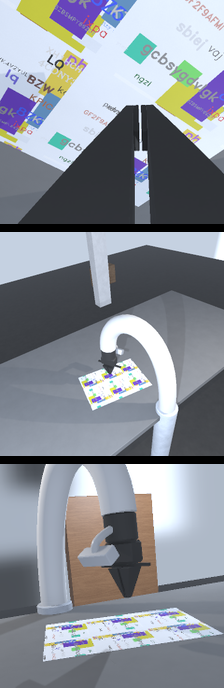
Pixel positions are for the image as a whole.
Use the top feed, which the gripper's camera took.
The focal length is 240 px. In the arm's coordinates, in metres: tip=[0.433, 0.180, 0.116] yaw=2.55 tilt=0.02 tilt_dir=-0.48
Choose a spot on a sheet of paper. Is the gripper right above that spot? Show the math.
Sheet of paper: pixel (130, 38)
Going straight down, the gripper lands at: (140, 51)
Gap right in the image ≈ -0.007 m
Gap up in the image ≈ 0.009 m
Image right, in the arm's axes = (cos(yaw), sin(yaw)) = (cos(2.55), sin(2.55)) = (-0.830, 0.558)
Image up, in the arm's axes = (-sin(yaw), cos(yaw)) = (-0.558, -0.830)
Move = gap right × image right + gap up × image up = -0.007 × (-0.830, 0.558) + 0.009 × (-0.558, -0.830) = (0.001, -0.011) m
Goal = tip + move = (0.433, 0.180) + (0.001, -0.011) = (0.434, 0.169) m
Length of the move = √(0.001² + (-0.011)²) = 0.011 m
Lined up (within 0.02 m)? 0.011 < 0.02, so yes
